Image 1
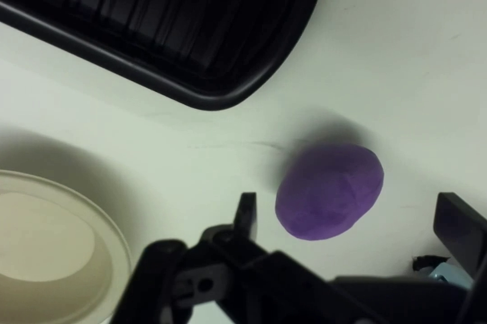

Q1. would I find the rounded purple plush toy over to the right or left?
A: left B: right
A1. B: right

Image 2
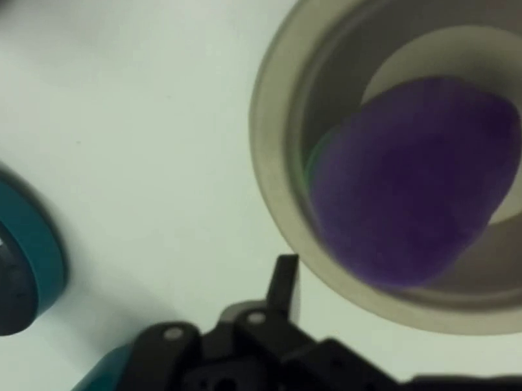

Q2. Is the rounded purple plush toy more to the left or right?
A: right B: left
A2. A: right

